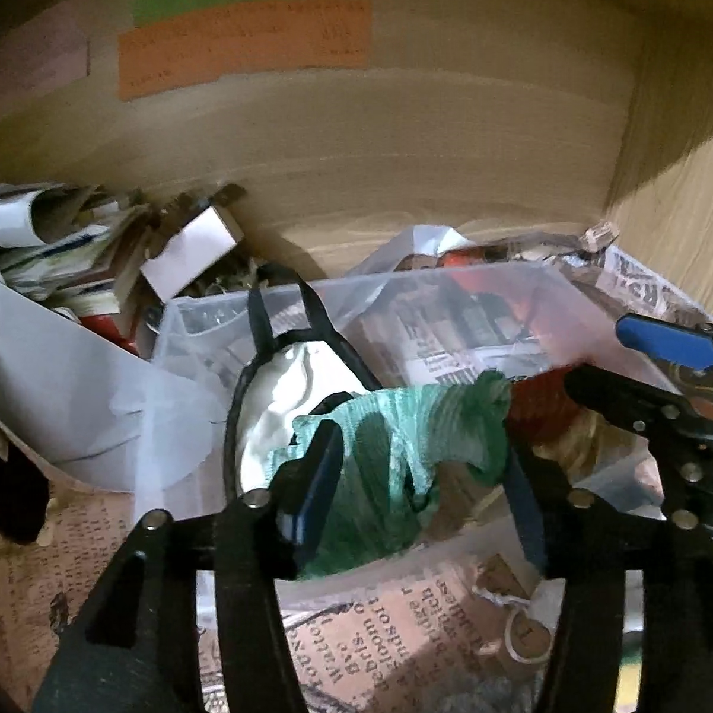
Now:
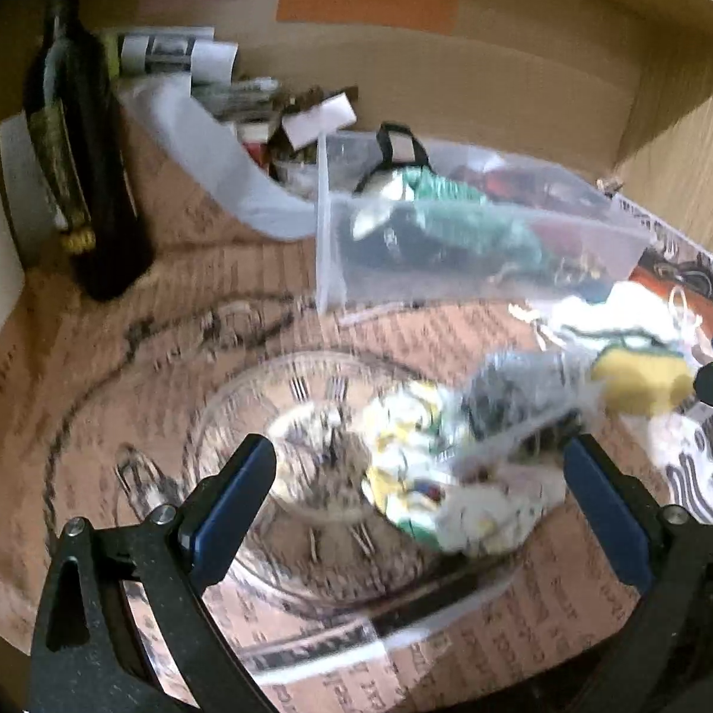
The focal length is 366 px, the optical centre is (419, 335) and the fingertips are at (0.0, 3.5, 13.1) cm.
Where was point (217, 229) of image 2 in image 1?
[93, 467]
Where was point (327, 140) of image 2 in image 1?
[181, 316]
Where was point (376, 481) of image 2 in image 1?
out of view
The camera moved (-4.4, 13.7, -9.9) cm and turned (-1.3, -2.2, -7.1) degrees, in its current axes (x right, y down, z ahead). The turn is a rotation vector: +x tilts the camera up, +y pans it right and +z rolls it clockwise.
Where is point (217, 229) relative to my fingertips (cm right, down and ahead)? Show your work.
In image 1: (93, 467)
Lens distortion: too large to triangulate
Depth by eye: about 23.4 cm
Right of the camera: about -15.0 cm
Down from the camera: about -7.9 cm
Offset = (right, down, depth) - fingertips = (-15.0, -7.9, 23.4) - (0.0, 3.5, 13.1) = (-15.0, -11.4, 10.3) cm
Between the fingers? no
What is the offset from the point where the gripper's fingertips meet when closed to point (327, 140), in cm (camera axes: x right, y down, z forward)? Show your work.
In image 1: (181, 316)
Lens distortion: too large to triangulate
Depth by eye: about 27.7 cm
Right of the camera: about -8.0 cm
Down from the camera: about -16.9 cm
Offset = (right, down, depth) - fingertips = (-8.0, -16.9, 27.7) - (0.0, 3.5, 13.1) = (-8.0, -20.4, 14.6) cm
Between the fingers? no
